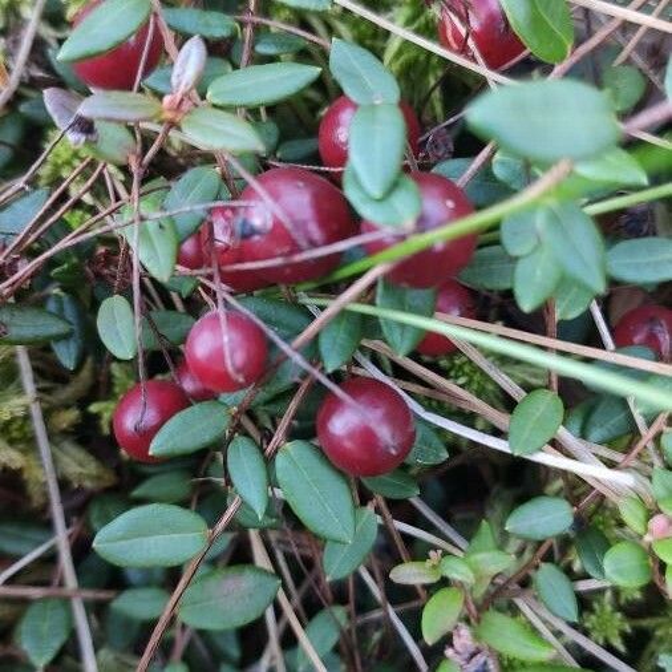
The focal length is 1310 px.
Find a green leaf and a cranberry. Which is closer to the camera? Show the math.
Green leaf: at (546, 120), depth ≈ 11.2 cm
Cranberry: at (300, 227), depth ≈ 13.5 cm
Comparison: 11.2 < 13.5
Answer: green leaf
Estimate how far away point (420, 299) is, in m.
0.141
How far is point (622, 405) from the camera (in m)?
0.166
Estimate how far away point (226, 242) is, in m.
0.144
